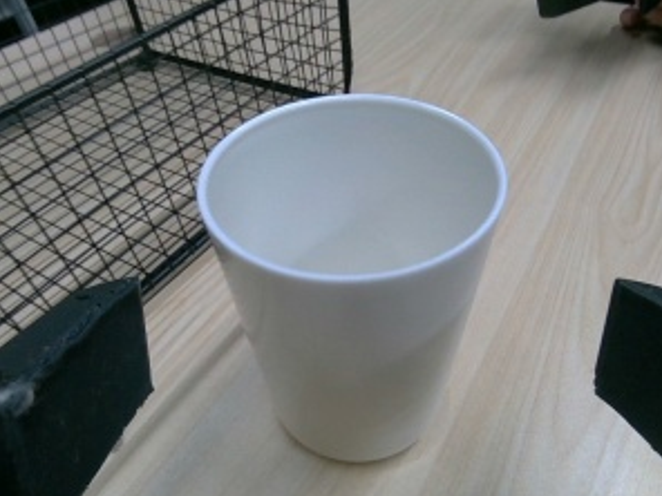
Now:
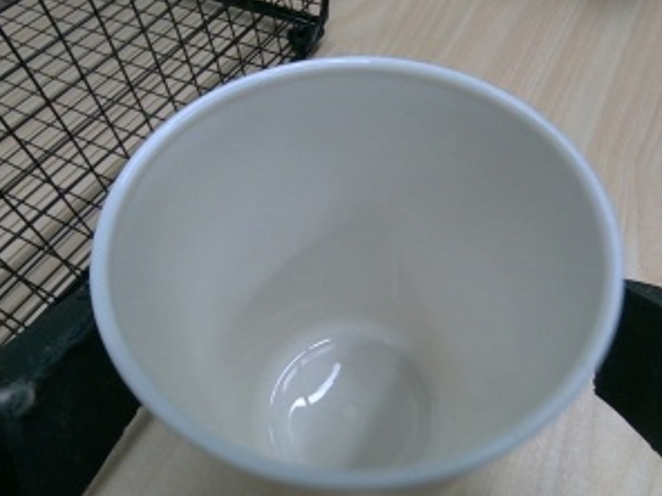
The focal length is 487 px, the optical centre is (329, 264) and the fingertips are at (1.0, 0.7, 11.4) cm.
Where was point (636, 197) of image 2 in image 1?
[598, 232]
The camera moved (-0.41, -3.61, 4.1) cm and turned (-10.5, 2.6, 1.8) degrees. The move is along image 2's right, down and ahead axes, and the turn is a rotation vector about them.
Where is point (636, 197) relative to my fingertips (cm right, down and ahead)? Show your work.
In image 1: (598, 232)
Lens distortion: small
Corrected for the turn = (598, 232) rotated by (10.5, -2.6, -1.8) degrees = (575, 134)
Disparity in y = 134 - 197 = -63 px
Pixels from centre = 134 - 264 = -130 px
Depth = (focal length * move down - pixels from centre * move ahead) / disparity = (487 * (-3.61) - (-130) * 4.1) / (-63) = (-1758.07 - (-533)) / (-63) = -1225.07 / (-63) = 19.4 cm
Right of the camera = (x - centre x) * depth / focal length = (636 - 329) * 19.4 / 487 = 12.2 cm
Down from the camera = (y - centre y) * depth / focal length = (197 - 264) * 19.4 / 487 = -2.7 cm
From the fingertips = (right, down, depth) - fingertips = (12.2, -2.7, 19.4) - (1.0, 0.7, 11.4) = (11.2, -3.4, 8.0) cm
Between the fingers? no
